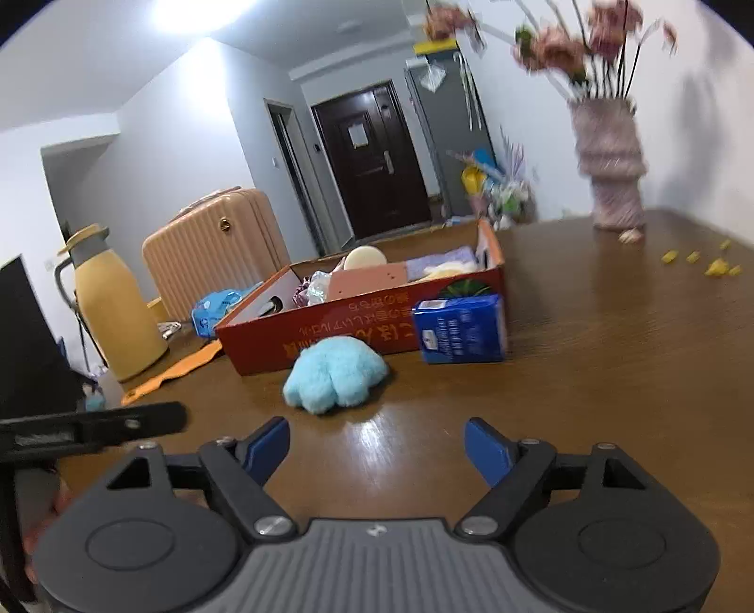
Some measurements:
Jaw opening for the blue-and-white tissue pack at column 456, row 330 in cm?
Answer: 7.7
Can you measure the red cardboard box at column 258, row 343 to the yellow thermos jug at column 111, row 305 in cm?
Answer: 40.4
